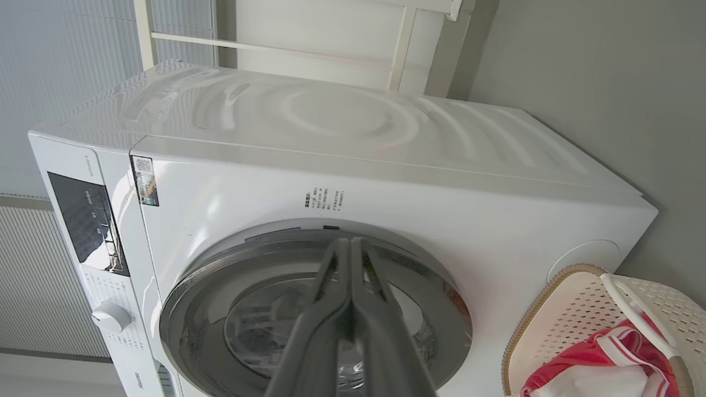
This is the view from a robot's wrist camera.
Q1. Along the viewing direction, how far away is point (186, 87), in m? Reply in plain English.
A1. The range from the camera to point (186, 87) is 0.610 metres.

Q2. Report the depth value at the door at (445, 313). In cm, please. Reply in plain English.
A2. The distance between the lens and the door at (445, 313) is 49.1 centimetres.

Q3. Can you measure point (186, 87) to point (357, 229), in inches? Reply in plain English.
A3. A straight line from point (186, 87) to point (357, 229) would be 17.0 inches long.

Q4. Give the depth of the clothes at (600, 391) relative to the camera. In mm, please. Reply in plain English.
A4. Looking through the camera, the clothes at (600, 391) is about 403 millimetres away.

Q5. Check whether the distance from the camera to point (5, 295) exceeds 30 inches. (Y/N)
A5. Y

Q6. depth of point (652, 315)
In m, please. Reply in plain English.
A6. From where the picture was taken, point (652, 315) is about 0.355 metres away.

